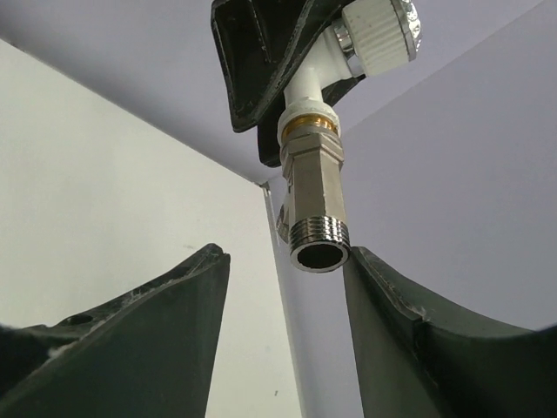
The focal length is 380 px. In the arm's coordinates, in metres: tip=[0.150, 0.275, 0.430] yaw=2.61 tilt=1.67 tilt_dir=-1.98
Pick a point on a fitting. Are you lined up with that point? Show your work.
Fitting: at (313, 157)
Spot straight below the gripper: (285, 253)
Gap right in the image ≈ -0.017 m (measured in the arm's xy plane; from this camera angle, the point appears right of the landing spot)
Gap up in the image ≈ 0.023 m
Image right, in the arm's axes = (cos(yaw), sin(yaw)) = (cos(2.61), sin(2.61)) = (-0.862, 0.507)
Image up, in the arm's axes = (-sin(yaw), cos(yaw)) = (-0.507, -0.862)
Move = gap right * image right + gap up * image up = -0.017 * (-0.862, 0.507) + 0.023 * (-0.507, -0.862) = (0.003, -0.028) m
Goal = tip + move = (0.150, 0.275) + (0.003, -0.028) = (0.153, 0.247) m
Length of the move = sqrt(0.003^2 + (-0.028)^2) = 0.028 m
Lined up (within 0.02 m)? 0.028 >= 0.02, so no
